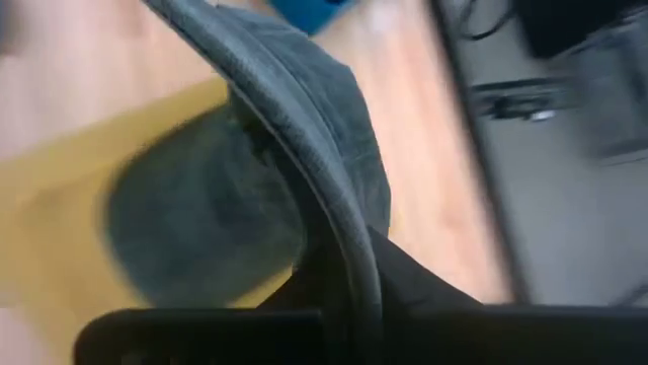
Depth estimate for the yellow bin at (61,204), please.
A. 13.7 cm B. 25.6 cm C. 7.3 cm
B
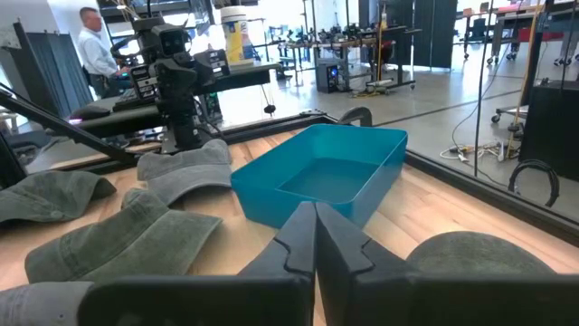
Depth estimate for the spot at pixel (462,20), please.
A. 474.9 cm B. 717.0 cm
A
